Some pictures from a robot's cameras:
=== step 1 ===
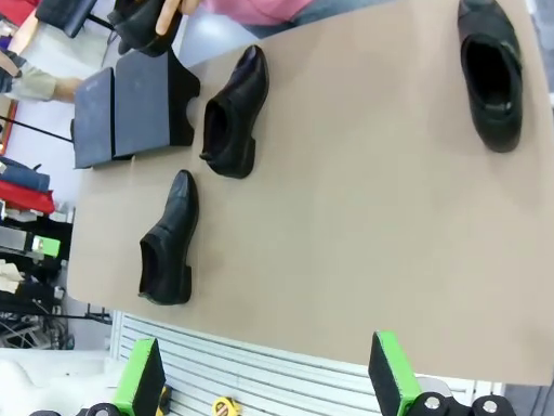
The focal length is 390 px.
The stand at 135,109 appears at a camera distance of 85.1cm.
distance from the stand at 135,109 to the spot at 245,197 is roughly 36.3cm
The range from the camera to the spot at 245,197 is 71.7cm.
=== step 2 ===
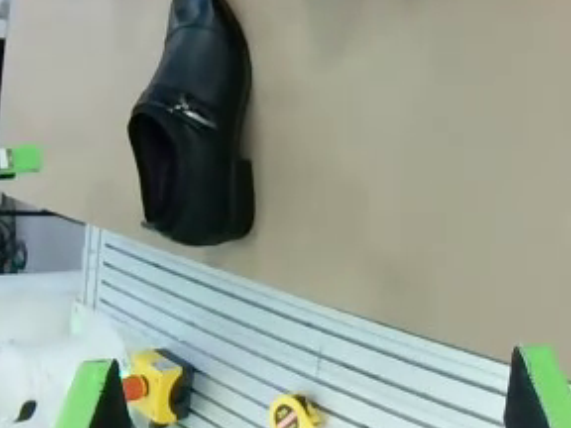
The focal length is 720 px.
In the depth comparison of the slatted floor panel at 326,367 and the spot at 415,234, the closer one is the spot at 415,234.
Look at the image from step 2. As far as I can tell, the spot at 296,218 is 64.3cm from the camera.
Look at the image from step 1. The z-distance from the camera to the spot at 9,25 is 355.0cm.
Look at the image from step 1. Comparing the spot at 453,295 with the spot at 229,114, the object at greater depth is the spot at 229,114.
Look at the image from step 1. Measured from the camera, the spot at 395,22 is 60.4cm away.
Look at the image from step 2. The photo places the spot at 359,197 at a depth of 59.2cm.
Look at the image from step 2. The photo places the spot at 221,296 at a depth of 92.8cm.
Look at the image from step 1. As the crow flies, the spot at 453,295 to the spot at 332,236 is 20.5cm.
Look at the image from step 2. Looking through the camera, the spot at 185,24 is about 67.6cm away.
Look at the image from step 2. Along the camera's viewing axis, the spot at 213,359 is 94.0cm out.
